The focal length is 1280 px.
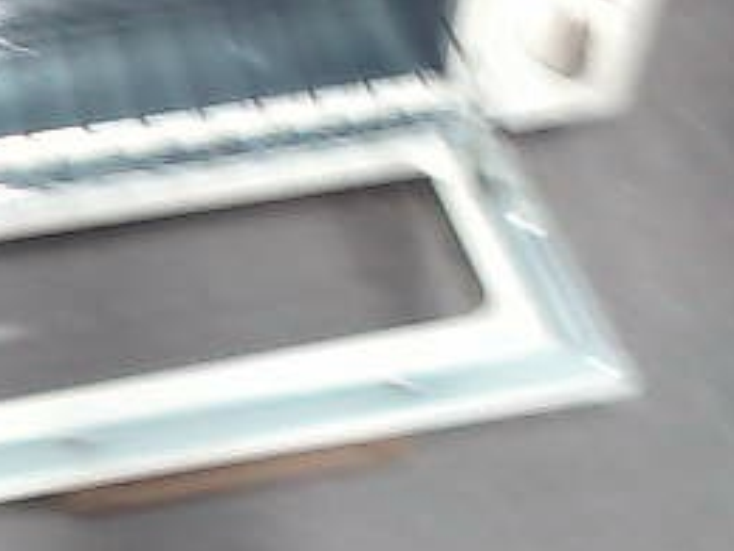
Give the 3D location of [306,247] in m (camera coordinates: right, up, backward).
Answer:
(-0.027, 0.013, -0.576)

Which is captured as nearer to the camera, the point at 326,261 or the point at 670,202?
the point at 326,261

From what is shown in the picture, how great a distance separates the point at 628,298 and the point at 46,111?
26.8 cm

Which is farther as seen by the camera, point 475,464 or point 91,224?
point 91,224

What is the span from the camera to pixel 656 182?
0.618 m

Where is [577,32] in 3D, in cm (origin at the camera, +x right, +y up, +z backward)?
(8.6, 10.0, -56.0)

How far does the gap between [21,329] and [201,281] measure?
82mm

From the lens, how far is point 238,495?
1.619 ft

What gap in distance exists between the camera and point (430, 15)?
1.946 ft

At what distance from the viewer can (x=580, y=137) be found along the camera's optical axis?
0.633 meters

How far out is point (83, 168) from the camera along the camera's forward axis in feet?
1.788

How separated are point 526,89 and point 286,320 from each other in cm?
14.9

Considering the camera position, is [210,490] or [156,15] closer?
[210,490]

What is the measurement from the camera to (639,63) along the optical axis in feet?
2.194

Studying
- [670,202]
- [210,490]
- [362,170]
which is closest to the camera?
[210,490]

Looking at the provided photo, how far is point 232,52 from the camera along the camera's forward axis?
23.90 inches

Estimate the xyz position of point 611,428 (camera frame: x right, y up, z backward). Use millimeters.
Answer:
(96, -61, -529)

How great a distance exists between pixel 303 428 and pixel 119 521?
85 mm

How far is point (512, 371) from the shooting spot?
1.585 feet

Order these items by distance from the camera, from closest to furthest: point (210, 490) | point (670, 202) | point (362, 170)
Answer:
point (210, 490)
point (362, 170)
point (670, 202)

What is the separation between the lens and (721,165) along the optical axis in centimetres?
62.8

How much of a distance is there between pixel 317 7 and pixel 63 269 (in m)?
0.182

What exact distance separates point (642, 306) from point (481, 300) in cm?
6.7
